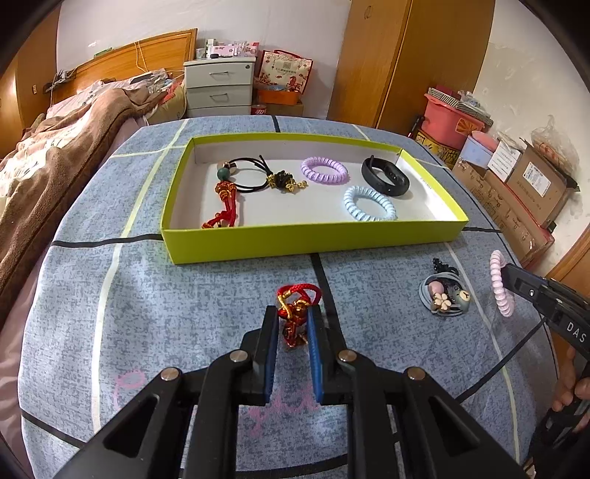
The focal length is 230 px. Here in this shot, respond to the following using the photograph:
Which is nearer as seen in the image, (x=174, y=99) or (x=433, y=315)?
(x=433, y=315)

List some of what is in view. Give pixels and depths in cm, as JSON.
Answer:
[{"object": "green tray", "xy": [313, 240], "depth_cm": 15.2}, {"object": "counter", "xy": [184, 313], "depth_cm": 12.5}]

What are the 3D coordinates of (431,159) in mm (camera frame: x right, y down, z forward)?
(275, -185, 354)

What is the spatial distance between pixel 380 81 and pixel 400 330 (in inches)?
45.49

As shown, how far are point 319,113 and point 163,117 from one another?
4.087 feet

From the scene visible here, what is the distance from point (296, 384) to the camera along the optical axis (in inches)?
4.29

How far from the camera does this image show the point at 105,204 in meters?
0.171

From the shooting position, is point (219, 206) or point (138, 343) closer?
point (138, 343)

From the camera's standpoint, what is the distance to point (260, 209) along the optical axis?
0.189 meters

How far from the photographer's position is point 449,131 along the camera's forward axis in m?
0.751

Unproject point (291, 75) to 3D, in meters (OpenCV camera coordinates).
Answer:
(-0.003, -1.204, 1.182)

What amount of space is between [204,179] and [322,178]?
12.0 cm

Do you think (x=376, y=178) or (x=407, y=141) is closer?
(x=376, y=178)

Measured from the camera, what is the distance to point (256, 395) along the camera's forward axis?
0.061 m

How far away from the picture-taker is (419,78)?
70.0 cm

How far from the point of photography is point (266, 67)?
3.680 ft

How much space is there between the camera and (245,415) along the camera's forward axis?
0.312 feet

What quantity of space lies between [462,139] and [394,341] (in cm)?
115.2
